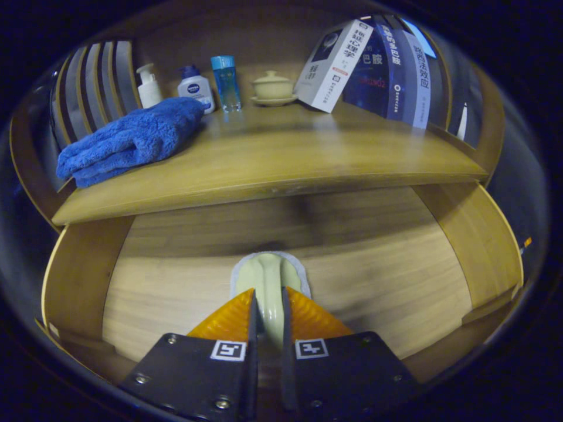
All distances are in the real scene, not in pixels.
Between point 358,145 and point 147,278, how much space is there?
0.941ft

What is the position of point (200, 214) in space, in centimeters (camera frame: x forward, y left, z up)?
(26.3, 11.7, -0.5)

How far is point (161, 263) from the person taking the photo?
200mm

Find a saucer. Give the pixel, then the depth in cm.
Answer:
[274,102], 27.3 cm

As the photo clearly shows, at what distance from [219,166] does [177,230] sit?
0.164 m

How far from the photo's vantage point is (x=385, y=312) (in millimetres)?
146

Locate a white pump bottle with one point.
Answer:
(148, 87)

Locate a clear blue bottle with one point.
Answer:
[226,82]

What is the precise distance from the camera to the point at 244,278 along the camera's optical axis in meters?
0.153

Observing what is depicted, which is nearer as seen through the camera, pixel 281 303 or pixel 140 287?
pixel 281 303

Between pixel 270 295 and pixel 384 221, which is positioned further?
pixel 384 221

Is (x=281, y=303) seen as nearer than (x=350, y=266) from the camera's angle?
Yes

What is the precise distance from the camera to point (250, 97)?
13.23 inches

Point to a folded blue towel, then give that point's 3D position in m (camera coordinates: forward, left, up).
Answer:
[132,140], at (0.116, 0.125, 0.071)

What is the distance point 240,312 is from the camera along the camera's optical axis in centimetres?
10.0

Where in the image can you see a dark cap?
(189, 72)

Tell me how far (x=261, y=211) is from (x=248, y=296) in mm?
154

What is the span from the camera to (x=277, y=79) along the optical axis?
23.7cm

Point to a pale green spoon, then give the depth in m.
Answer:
(268, 281), 0.138 m

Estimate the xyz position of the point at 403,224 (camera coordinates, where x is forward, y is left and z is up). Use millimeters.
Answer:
(230, -171, -20)

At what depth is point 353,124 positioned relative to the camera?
204mm

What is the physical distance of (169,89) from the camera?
282mm

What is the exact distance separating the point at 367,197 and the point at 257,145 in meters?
0.196
